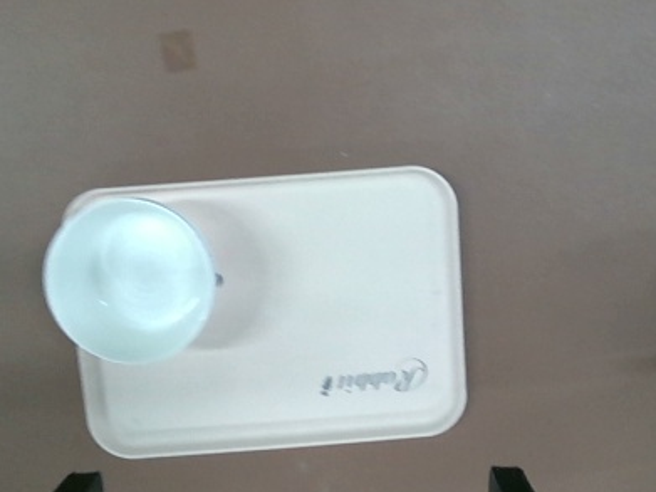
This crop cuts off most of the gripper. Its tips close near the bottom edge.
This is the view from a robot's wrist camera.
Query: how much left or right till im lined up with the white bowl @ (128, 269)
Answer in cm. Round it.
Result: Left 15cm.
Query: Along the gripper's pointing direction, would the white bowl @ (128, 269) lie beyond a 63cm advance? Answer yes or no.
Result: No.
